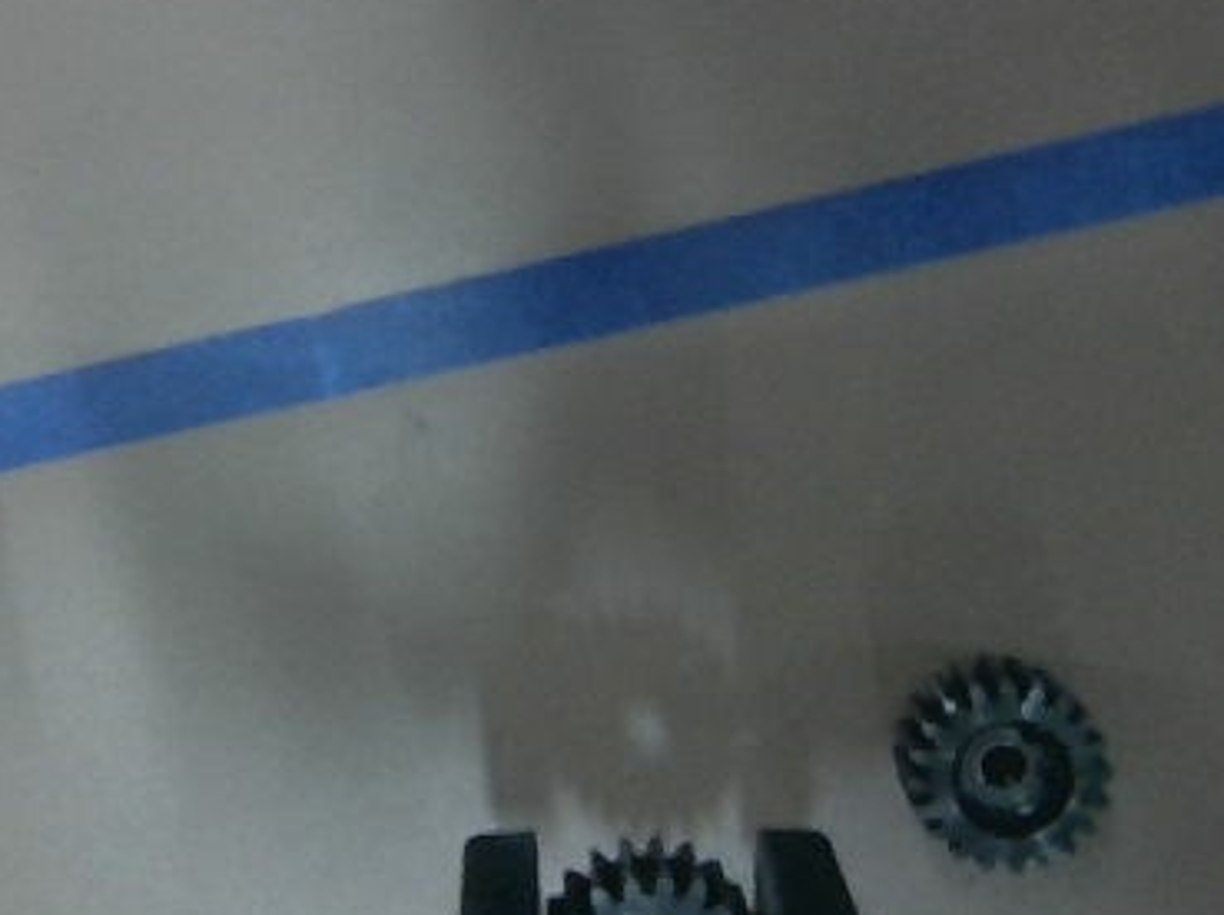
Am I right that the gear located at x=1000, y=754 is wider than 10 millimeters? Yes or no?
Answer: Yes.
